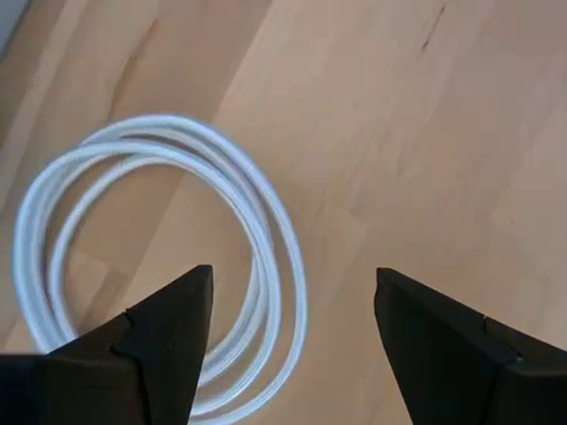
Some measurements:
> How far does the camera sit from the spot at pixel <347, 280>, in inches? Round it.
8 in
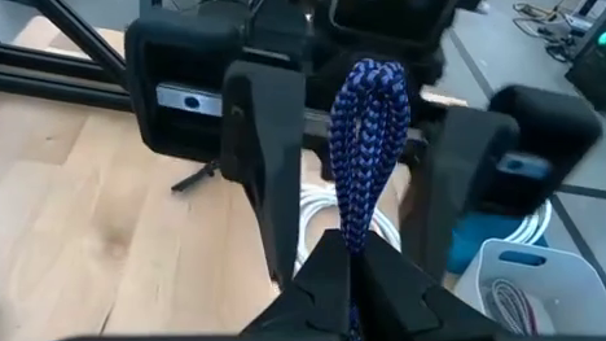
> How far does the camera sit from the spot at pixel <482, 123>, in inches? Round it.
6 in
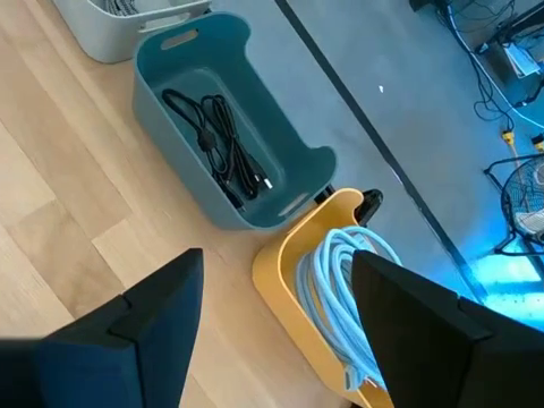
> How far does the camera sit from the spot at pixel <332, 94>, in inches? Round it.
72 in
